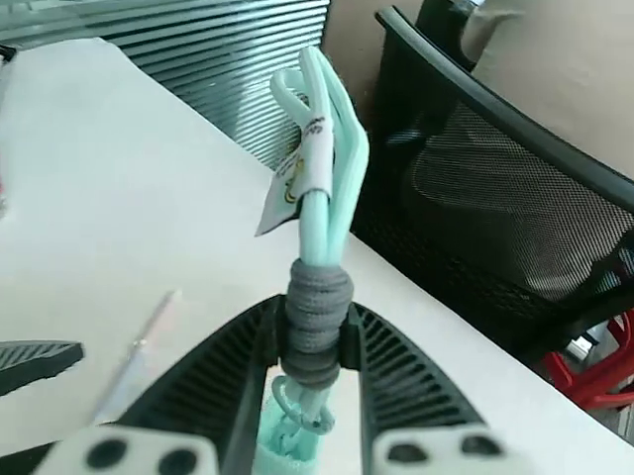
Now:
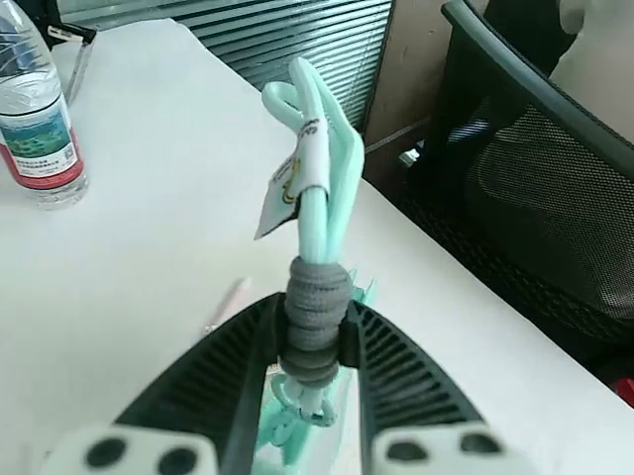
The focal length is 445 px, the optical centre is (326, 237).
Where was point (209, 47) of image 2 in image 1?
[140, 65]
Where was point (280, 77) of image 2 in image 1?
[216, 95]
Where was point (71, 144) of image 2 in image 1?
out of view
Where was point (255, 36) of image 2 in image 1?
[188, 55]
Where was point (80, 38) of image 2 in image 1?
[2, 56]
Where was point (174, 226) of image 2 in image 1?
[105, 241]
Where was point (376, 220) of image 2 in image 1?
hidden
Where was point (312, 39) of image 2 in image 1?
[249, 56]
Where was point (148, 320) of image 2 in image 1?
[77, 338]
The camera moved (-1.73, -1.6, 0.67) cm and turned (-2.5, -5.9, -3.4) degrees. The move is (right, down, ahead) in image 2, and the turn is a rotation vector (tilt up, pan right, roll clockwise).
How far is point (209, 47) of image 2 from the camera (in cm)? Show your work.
In image 1: (140, 65)
Lens distortion: small
With the camera's turn undone = (140, 65) rotated by (2.5, 5.9, 3.4) degrees = (200, 40)
Parallax in x = 200 - 209 = -9 px, too small to triangulate
Depth by eye ~ 83.1 cm
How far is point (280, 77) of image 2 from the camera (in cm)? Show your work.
In image 1: (216, 95)
Lens distortion: small
With the camera's turn undone = (216, 95) rotated by (2.5, 5.9, 3.4) degrees = (271, 71)
Parallax in x = 271 - 280 = -9 px, too small to triangulate
Depth by eye ~ 102.0 cm
